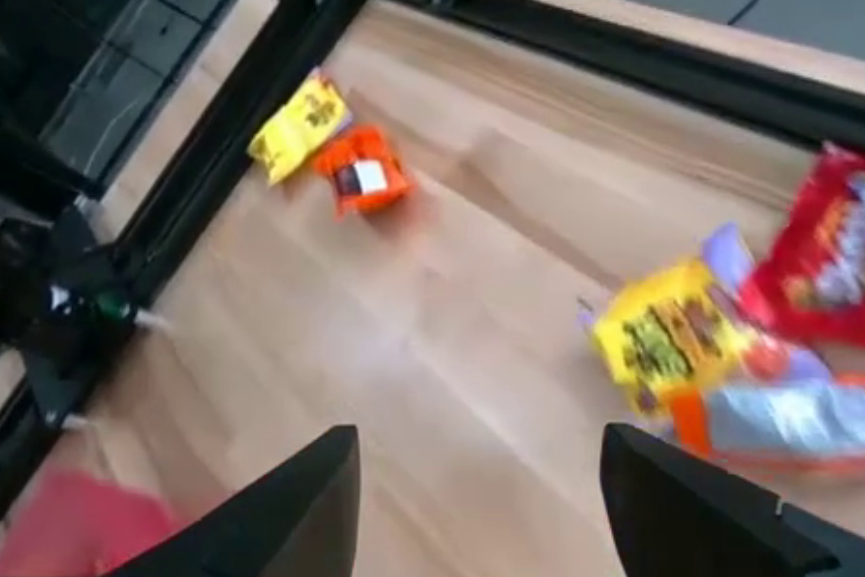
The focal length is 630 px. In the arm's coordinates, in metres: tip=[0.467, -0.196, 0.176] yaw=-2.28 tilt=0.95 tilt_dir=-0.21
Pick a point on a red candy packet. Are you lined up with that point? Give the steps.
Red candy packet: pixel (829, 291)
Spot straight below the gripper: (713, 552)
Error right in the picture ≈ 0.061 m
Error up in the picture ≈ 0.085 m
Picture right, in the arm's axes = (cos(yaw), sin(yaw)) = (cos(-2.28), sin(-2.28)) = (-0.651, -0.759)
Picture up, in the arm's axes = (-sin(yaw), cos(yaw)) = (0.759, -0.651)
Move = error right × picture right + error up × picture up = 0.061 × (-0.651, -0.759) + 0.085 × (0.759, -0.651) = (0.025, -0.102) m
New position = tip + move = (0.467, -0.196) + (0.025, -0.102) = (0.492, -0.298) m
Distance to move = √(0.025² + (-0.102)²) = 0.105 m
Lined up (within 0.02 m)? 0.105 ≥ 0.02, so no
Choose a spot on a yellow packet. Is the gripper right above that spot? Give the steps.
Yellow packet: pixel (312, 117)
Spot straight below the gripper: (713, 552)
Error right in the picture ≈ -0.212 m
Error up in the picture ≈ 0.311 m
Picture right, in the arm's axes = (cos(yaw), sin(yaw)) = (cos(-2.28), sin(-2.28)) = (-0.651, -0.759)
Picture up, in the arm's axes = (-sin(yaw), cos(yaw)) = (0.759, -0.651)
Move = error right × picture right + error up × picture up = -0.212 × (-0.651, -0.759) + 0.311 × (0.759, -0.651) = (0.374, -0.042) m
New position = tip + move = (0.467, -0.196) + (0.374, -0.042) = (0.841, -0.238) m
Distance to move = √(0.374² + (-0.042)²) = 0.376 m
Lined up (within 0.02 m)? 0.376 ≥ 0.02, so no
